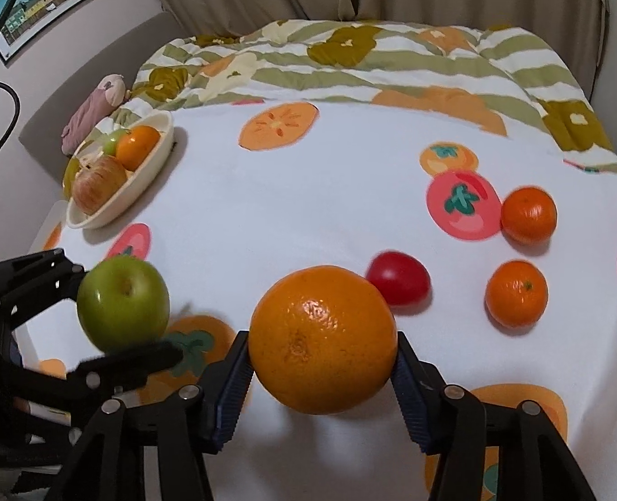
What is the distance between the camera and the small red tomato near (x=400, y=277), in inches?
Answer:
5 in
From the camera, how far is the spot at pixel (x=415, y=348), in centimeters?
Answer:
13 cm
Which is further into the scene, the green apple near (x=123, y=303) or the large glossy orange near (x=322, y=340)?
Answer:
the green apple
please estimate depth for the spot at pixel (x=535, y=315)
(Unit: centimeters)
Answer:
10 cm
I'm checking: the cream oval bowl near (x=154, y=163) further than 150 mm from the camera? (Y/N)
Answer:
Y
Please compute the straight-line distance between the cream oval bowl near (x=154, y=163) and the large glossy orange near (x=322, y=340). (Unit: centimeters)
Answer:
27 cm
